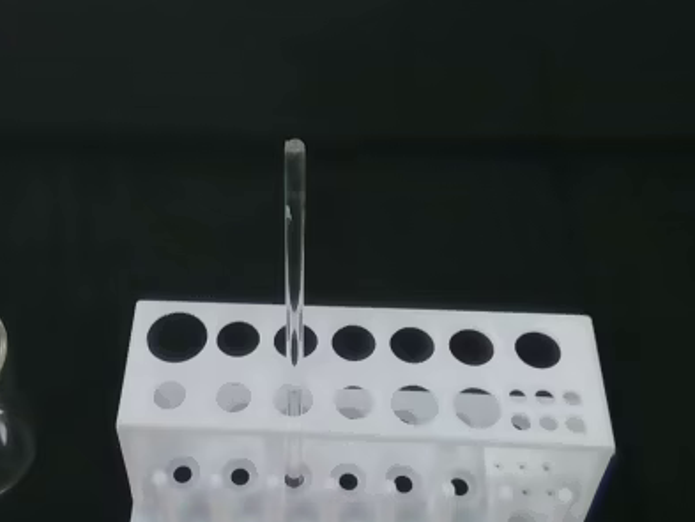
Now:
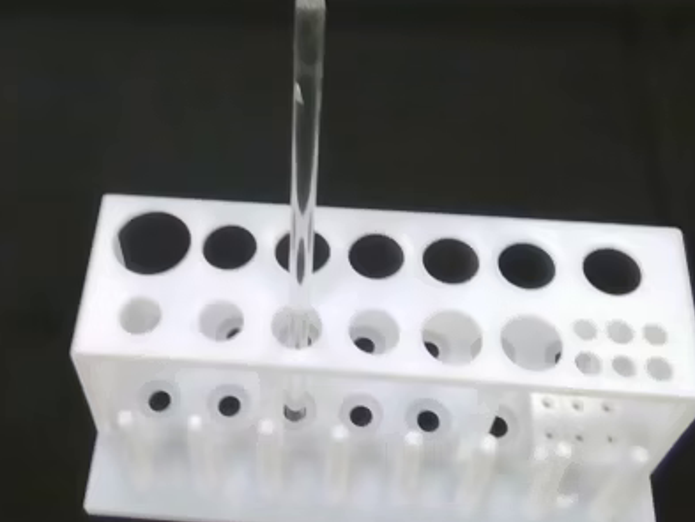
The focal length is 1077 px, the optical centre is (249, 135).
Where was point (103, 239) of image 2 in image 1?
[138, 335]
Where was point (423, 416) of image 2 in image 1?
[399, 480]
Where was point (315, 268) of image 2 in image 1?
[306, 353]
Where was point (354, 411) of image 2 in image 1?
[343, 477]
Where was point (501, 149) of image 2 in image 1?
[458, 260]
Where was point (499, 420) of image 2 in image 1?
[460, 481]
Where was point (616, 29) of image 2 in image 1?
[550, 159]
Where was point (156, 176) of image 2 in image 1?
[174, 289]
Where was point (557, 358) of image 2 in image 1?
[497, 419]
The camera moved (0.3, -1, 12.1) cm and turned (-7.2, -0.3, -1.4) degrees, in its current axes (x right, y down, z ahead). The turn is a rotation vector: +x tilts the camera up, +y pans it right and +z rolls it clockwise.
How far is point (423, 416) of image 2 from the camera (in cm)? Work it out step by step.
In image 1: (399, 480)
Lens distortion: small
Without the rotation = (399, 480) rotated by (7.2, 0.3, 1.4) degrees = (393, 339)
Parallax in y = 339 - 416 = -77 px
Pixels from centre = 339 - 135 = 204 px
Depth = (focal length × move down - pixels from centre × move ahead) / parallax = (1077 × (-1) - 204 × 12.1) / (-77) = (-1077 - 2468.4) / (-77) = -3545.4 / (-77) = 46.0 cm
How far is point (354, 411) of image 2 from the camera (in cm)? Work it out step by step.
In image 1: (343, 477)
Lens distortion: small
Without the rotation = (343, 477) rotated by (7.2, 0.3, 1.4) degrees = (339, 335)
Parallax in y = 335 - 411 = -76 px
Pixels from centre = 335 - 135 = 200 px
Depth = (focal length × move down - pixels from centre × move ahead) / parallax = (1077 × (-1) - 200 × 12.1) / (-76) = (-1077 - 2420) / (-76) = -3497 / (-76) = 46.0 cm
